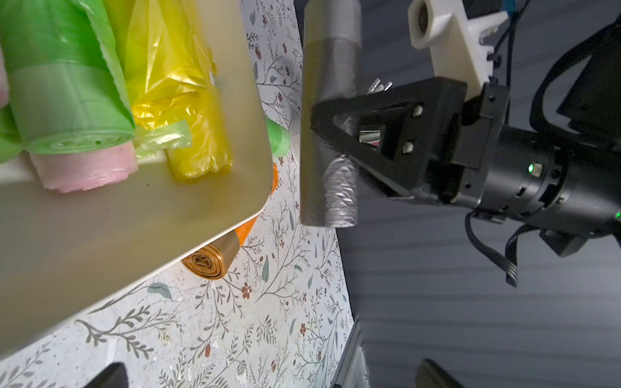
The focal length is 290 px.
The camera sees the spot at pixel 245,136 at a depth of 0.255 meters.
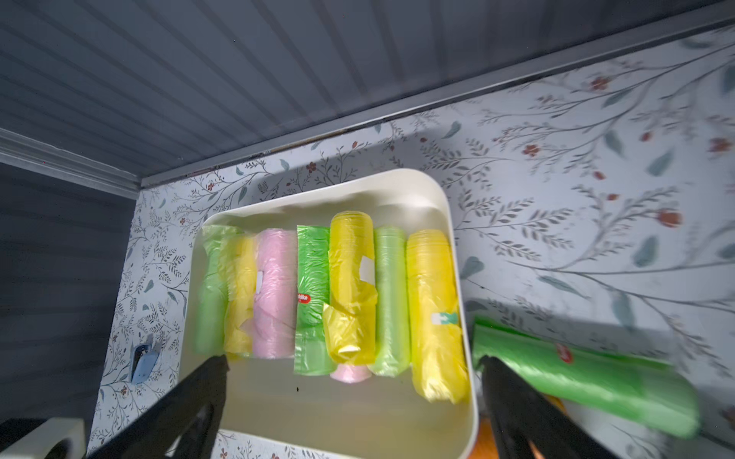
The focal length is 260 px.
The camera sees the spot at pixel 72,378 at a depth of 0.544 meters.
